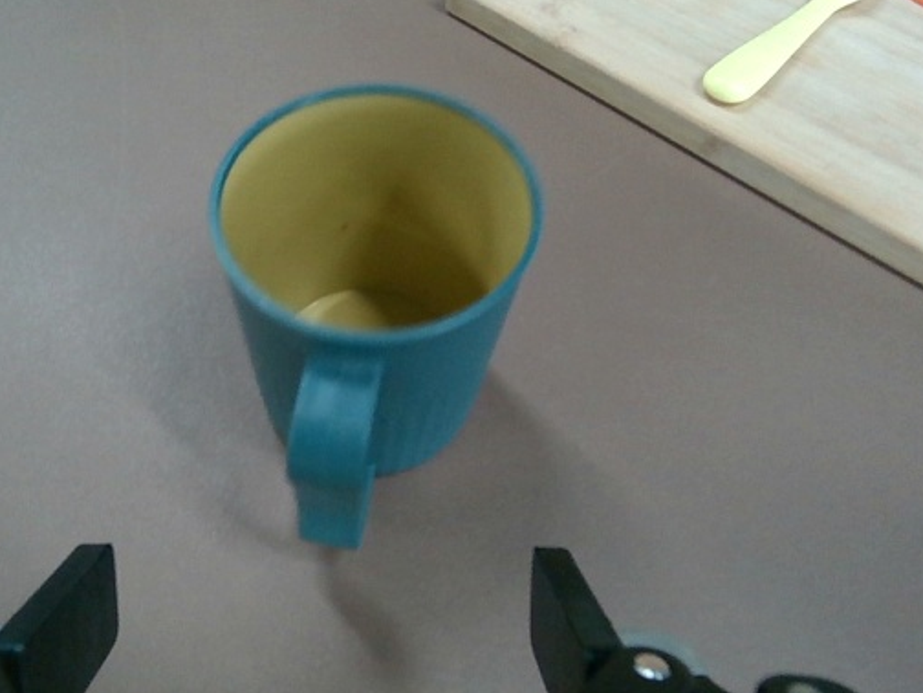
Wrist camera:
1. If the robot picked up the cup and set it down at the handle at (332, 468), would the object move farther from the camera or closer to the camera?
closer
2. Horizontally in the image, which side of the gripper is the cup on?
right
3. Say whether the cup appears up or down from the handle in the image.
up
